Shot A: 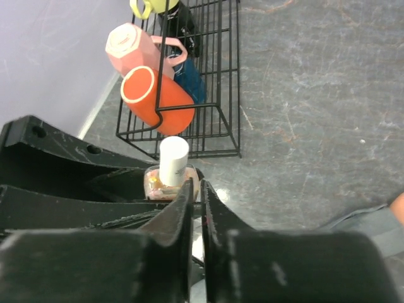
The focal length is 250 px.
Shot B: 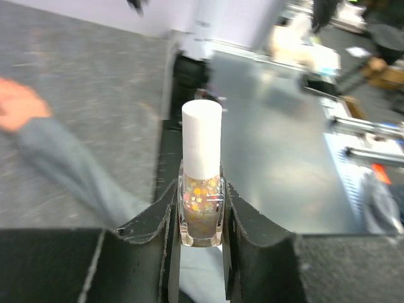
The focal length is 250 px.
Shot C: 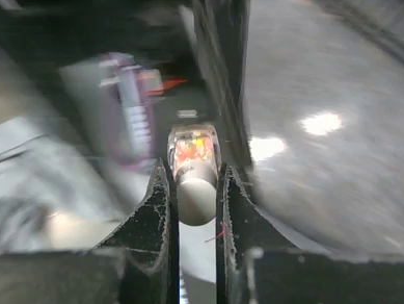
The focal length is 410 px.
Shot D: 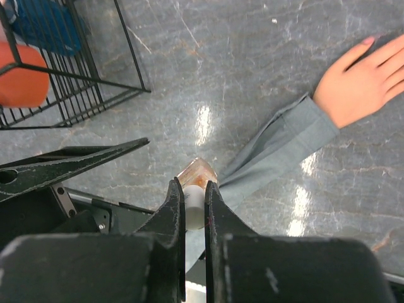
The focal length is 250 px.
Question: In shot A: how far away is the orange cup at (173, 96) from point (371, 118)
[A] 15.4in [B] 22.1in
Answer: A

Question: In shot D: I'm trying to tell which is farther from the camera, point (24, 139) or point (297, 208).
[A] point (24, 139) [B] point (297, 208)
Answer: A

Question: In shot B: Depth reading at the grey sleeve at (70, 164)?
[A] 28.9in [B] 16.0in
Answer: B

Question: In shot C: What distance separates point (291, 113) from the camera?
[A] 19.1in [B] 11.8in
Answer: A

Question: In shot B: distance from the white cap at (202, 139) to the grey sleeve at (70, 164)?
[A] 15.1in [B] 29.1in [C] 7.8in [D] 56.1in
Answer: A

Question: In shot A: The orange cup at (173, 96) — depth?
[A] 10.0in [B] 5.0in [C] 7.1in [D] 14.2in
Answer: D

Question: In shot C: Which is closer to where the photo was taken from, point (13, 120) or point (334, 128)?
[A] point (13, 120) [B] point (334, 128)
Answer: B

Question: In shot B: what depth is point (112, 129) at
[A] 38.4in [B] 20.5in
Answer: B

